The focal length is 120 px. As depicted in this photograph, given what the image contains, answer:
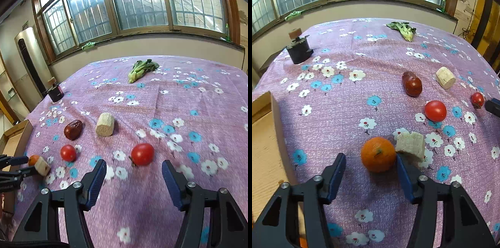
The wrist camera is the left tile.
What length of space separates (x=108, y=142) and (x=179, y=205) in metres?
0.154

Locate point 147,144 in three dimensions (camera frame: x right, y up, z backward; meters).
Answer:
(0.032, -0.027, -0.153)

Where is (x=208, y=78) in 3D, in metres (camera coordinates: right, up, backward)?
(0.261, 0.150, -0.282)

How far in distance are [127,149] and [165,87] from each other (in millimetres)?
196

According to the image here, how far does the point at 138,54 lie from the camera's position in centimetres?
110.2

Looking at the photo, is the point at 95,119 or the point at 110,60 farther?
the point at 110,60

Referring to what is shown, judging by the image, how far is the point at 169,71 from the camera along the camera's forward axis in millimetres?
350

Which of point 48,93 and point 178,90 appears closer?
point 178,90

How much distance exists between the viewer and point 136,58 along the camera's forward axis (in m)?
0.525

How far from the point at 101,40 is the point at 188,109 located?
1.480 metres

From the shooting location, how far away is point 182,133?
175 mm

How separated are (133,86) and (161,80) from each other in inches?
3.37

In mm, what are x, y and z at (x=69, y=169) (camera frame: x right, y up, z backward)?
(-97, -78, -179)

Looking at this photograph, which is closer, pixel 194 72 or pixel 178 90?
pixel 178 90

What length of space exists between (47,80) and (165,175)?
213.4 cm

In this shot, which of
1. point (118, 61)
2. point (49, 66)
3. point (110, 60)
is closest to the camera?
point (118, 61)

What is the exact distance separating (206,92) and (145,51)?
1.062 metres

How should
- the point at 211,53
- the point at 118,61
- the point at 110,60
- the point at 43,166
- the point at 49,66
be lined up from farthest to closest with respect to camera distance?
the point at 49,66 → the point at 211,53 → the point at 110,60 → the point at 118,61 → the point at 43,166

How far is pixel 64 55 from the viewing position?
1537mm

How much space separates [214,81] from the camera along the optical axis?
26.6 centimetres

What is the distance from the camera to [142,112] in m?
0.227

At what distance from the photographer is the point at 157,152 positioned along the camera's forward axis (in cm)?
16.1

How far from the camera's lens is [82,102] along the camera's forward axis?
321 mm
